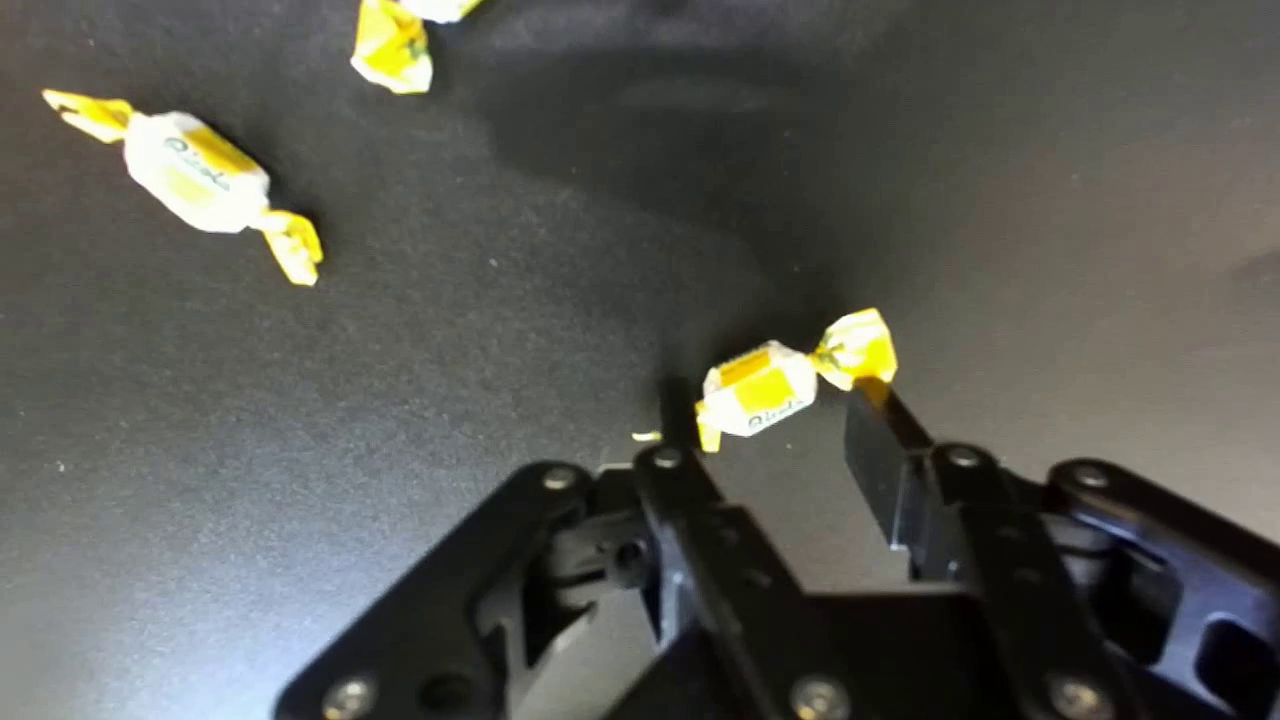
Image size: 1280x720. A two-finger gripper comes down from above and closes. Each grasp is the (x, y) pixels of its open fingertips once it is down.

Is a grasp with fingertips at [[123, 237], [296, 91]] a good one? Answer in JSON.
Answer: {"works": true}

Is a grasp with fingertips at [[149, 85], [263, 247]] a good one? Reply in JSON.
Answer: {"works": false, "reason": "too_narrow"}

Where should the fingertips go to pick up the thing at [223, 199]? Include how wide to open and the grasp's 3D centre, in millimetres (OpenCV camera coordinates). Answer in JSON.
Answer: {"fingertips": [[169, 237], [261, 105]], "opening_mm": 37, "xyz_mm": [-90, -39, 153]}

